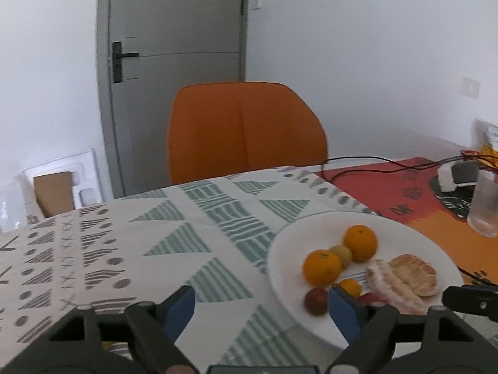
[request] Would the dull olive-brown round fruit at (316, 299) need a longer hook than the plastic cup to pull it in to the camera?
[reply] no
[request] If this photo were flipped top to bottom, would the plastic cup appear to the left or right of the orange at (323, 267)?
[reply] right
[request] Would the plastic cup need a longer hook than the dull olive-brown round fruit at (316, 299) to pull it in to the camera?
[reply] yes
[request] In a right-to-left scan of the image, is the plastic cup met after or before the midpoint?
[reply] before
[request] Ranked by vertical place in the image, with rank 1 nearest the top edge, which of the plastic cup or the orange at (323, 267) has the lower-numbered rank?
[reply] the plastic cup
